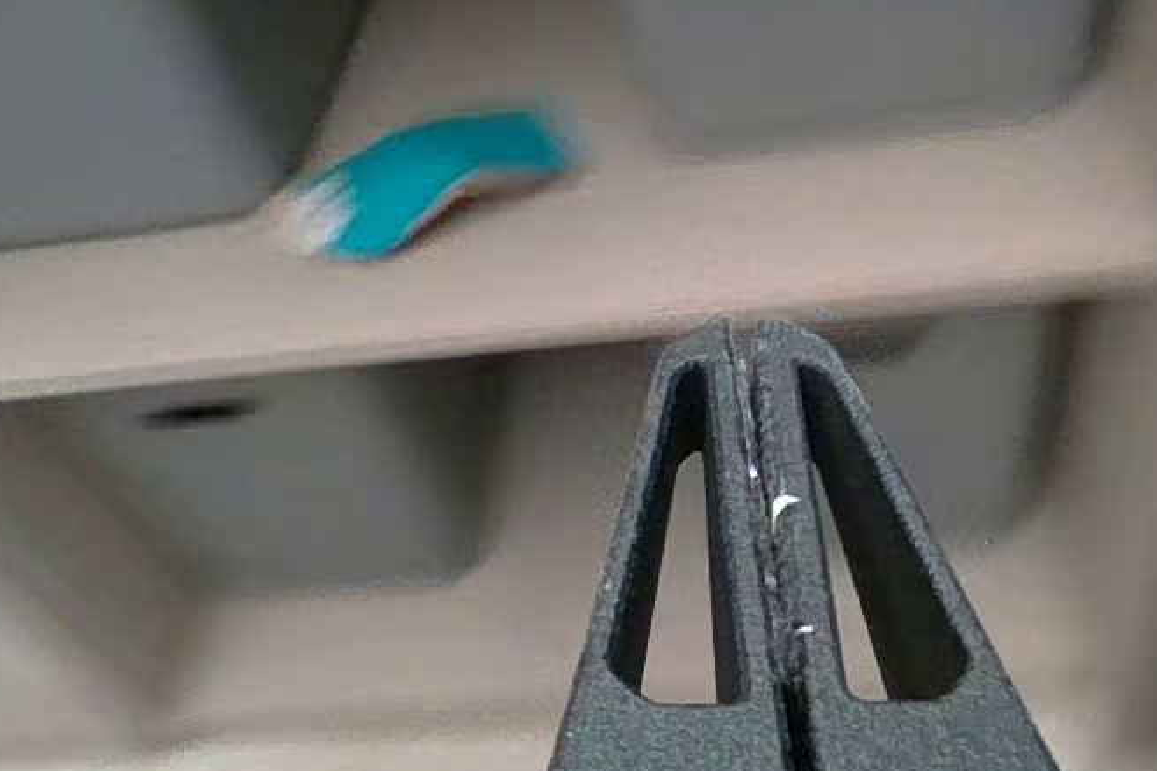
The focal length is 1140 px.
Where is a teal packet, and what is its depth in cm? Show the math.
Location: (429, 176)
Edges: (286, 243), (550, 118)
Apparent size = √((550 - 286)² + (243 - 118)²) = 292 px
Real size ≈ 16.8 cm
Depth = focal length × real size / apparent size = 1140 × 16.8 / 292 = 65.6 cm
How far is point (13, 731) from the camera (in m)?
0.914
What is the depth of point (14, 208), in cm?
65.9
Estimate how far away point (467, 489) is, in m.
0.953
